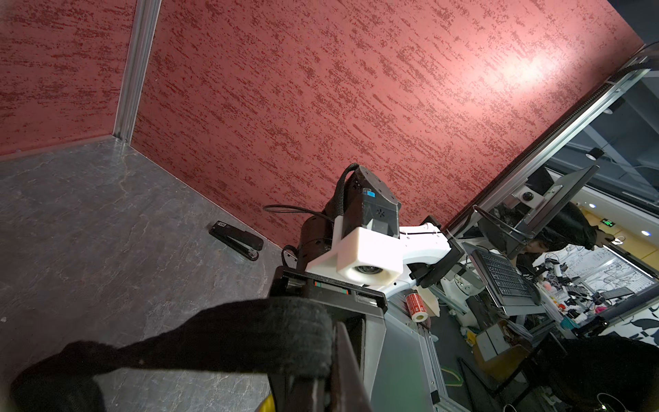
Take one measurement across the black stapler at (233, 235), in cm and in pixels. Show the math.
Actual size ≈ 13.8 cm
Edge pixels: (215, 223), (257, 250)
Size in the image = √((257 - 215)² + (250 - 223)²) = 50 px
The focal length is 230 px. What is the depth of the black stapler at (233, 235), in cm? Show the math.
Depth = focal length · actual size / size in the image = 230 · 13.8 / 50 = 63.5 cm
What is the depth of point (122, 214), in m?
0.55
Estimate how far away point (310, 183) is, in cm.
73.8
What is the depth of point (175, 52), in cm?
63.7
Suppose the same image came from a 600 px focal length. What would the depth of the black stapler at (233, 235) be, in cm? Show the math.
Depth = focal length · actual size / size in the image = 600 · 13.8 / 50 = 165.6 cm
